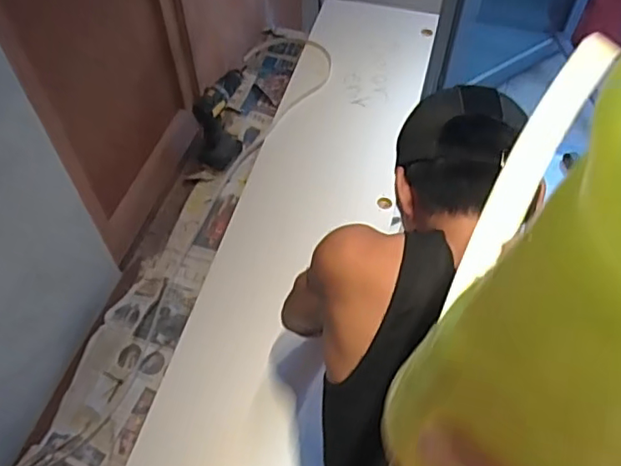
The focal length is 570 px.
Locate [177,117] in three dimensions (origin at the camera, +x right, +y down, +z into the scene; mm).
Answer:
(-296, -257, 1247)

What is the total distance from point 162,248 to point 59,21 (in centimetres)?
48.9

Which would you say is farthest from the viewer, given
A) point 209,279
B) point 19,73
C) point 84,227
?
point 209,279

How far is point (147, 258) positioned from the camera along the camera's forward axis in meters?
1.178

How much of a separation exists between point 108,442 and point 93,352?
171mm

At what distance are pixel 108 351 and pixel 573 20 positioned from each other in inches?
86.92

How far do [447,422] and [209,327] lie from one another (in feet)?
3.246

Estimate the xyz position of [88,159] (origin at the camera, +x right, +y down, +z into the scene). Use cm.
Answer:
(-41.3, -13.6, 103.2)

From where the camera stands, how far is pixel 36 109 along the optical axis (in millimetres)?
870

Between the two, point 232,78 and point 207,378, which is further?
point 232,78

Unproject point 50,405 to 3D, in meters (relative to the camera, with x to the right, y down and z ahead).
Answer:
(-0.477, 0.317, 1.013)

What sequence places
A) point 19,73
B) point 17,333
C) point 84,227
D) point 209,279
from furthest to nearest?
point 209,279 → point 84,227 → point 17,333 → point 19,73

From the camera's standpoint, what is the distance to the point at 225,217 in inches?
48.97

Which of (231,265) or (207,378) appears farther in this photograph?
(231,265)

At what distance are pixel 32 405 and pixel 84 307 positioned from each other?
19.4 centimetres

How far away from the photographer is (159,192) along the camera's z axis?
48.93 inches

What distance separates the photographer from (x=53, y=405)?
1015 millimetres

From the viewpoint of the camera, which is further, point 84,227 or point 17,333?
point 84,227

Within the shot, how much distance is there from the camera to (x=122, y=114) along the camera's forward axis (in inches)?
43.09

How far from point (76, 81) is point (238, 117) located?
50.2 cm

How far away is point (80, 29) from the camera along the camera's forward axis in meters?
0.930

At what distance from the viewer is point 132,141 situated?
114.3 cm

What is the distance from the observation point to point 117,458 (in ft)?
3.188
